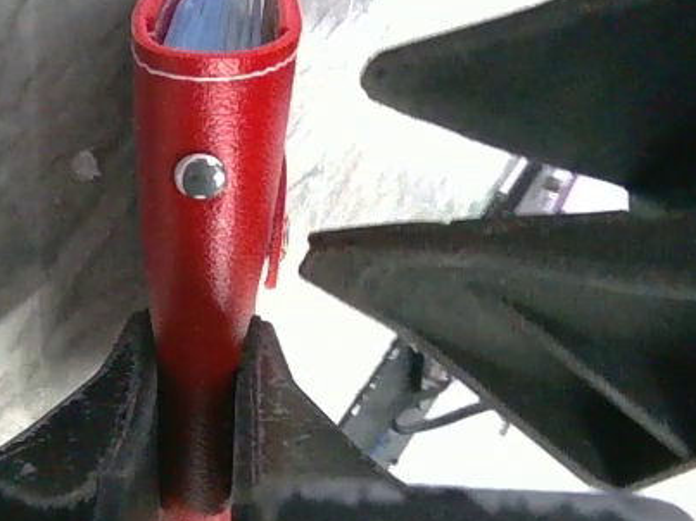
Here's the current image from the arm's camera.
The surface at (550,230) is how far from the camera? Give it in m. Round it.

0.13 m

Is the surface at (320,344) nearer than 0.2 m to the camera or not? Answer yes or no.

no

how far is it the surface at (163,406) to the surface at (550,230)
Give it in m. Round it.

0.07 m

How far off is the surface at (163,406) from whoever took this picture? Give it in m. Round it.

0.09 m

Given the surface at (398,470) and the surface at (323,0), return the one farther from the camera.

the surface at (398,470)

For the surface at (329,425) and the surface at (449,88), which is farther from the camera?

the surface at (449,88)

